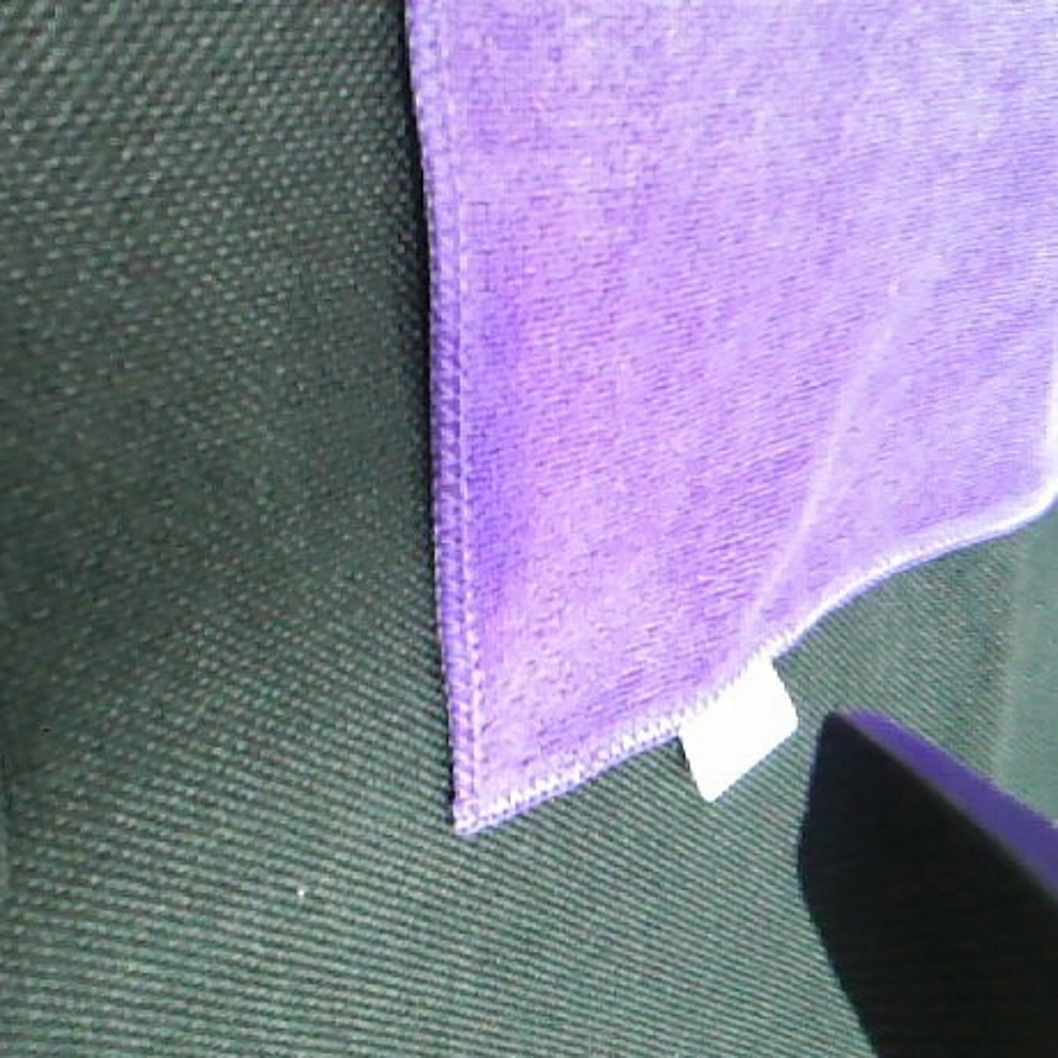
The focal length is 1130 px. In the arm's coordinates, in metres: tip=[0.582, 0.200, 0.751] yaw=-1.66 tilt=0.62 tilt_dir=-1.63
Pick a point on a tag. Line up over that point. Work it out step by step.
Tag: pixel (744, 741)
Going straight down, the gripper lands at: (281, 702)
Offset right in the image ≈ 0.091 m
Offset up in the image ≈ -0.035 m
Image right, in the arm's axes = (cos(yaw), sin(yaw)) = (cos(-1.66), sin(-1.66)) = (-0.089, -0.996)
Image up, in the arm's axes = (-sin(yaw), cos(yaw)) = (0.996, -0.089)
Move = offset right * image right + offset up * image up = 0.091 * (-0.089, -0.996) + (-0.035) * (0.996, -0.089) = (-0.043, -0.088) m
Goal = tip + move = (0.582, 0.200) + (-0.043, -0.088) = (0.539, 0.112) m
Distance to move = sqrt((-0.043)^2 + (-0.088)^2) = 0.098 m
Lined up before moving (within 0.02 m)? 0.098 >= 0.02, so no
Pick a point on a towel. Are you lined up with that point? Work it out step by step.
Towel: pixel (773, 323)
Going straight down, the gripper lands at: (281, 702)
Offset right in the image ≈ 0.090 m
Offset up in the image ≈ 0.038 m
Image right, in the arm's axes = (cos(yaw), sin(yaw)) = (cos(-1.66), sin(-1.66)) = (-0.089, -0.996)
Image up, in the arm's axes = (-sin(yaw), cos(yaw)) = (0.996, -0.089)
Move = offset right * image right + offset up * image up = 0.090 * (-0.089, -0.996) + 0.038 * (0.996, -0.089) = (0.030, -0.093) m
Goal = tip + move = (0.582, 0.200) + (0.030, -0.093) = (0.612, 0.107) m
Distance to move = sqrt(0.030^2 + (-0.093)^2) = 0.098 m
Lined up (within 0.02 m)? 0.098 >= 0.02, so no
